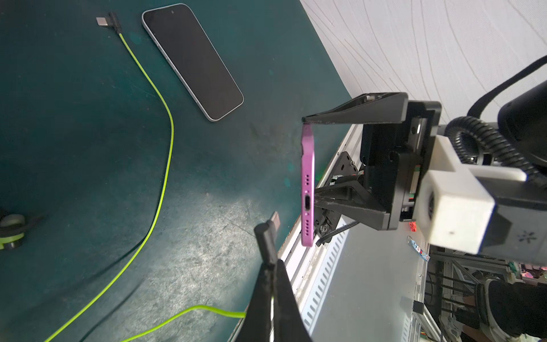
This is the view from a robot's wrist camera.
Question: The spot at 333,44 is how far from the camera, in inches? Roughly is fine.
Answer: 21

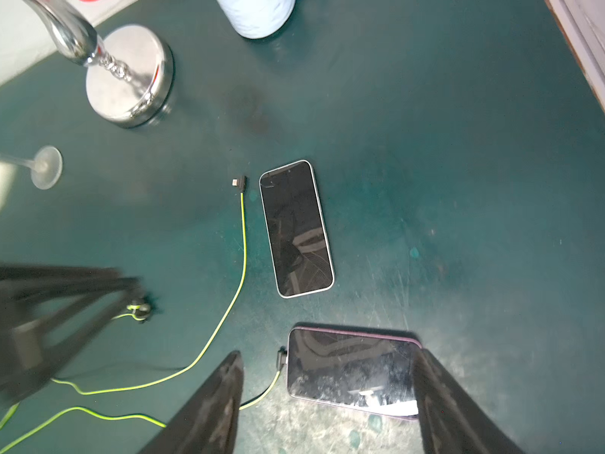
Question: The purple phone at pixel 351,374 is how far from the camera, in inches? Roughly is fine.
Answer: 11

